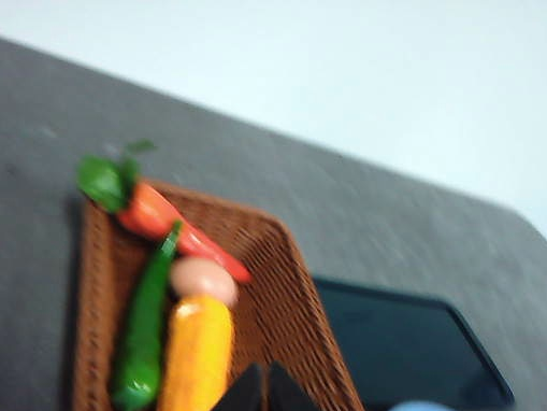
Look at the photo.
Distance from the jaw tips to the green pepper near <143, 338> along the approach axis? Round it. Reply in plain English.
The fingertips would come level with the green pepper near <143, 338> after a forward move of 8 inches.

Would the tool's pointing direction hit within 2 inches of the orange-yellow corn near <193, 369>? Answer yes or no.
no

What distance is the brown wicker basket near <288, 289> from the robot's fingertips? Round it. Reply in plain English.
The separation between the fingertips and the brown wicker basket near <288, 289> measures 13 inches.

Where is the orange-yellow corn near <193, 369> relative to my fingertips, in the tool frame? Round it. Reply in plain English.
Measured from the fingertips in the tool frame, the orange-yellow corn near <193, 369> lies 2 inches left, 4 inches down and 7 inches forward.

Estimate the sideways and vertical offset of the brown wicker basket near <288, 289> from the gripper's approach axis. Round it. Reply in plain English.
To center the brown wicker basket near <288, 289> on the tool axis, the gripper moves 1 inch right and 4 inches down.

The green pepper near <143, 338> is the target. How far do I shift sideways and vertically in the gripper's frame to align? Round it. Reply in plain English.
To line the gripper up with the green pepper near <143, 338> in its own frame, it should move 3 inches left and 4 inches down.

